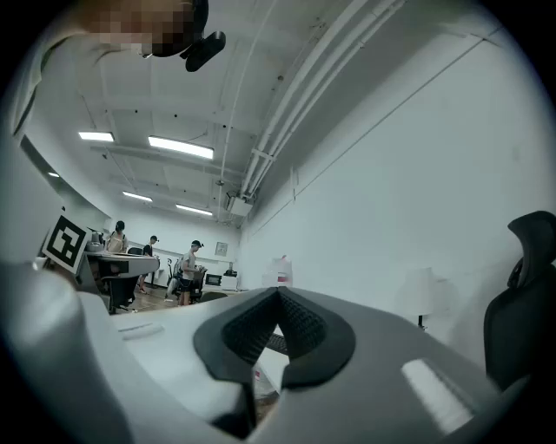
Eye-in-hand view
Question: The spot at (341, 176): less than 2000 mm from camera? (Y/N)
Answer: Y

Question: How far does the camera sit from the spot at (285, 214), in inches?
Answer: I'd say 78.0 in.

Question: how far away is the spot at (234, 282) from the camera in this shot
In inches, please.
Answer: 98.3 in.

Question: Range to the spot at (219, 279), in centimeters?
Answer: I'd say 271.5 cm.

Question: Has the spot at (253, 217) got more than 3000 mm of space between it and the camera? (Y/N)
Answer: Y

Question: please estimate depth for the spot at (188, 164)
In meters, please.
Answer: Estimated at 2.992 m.

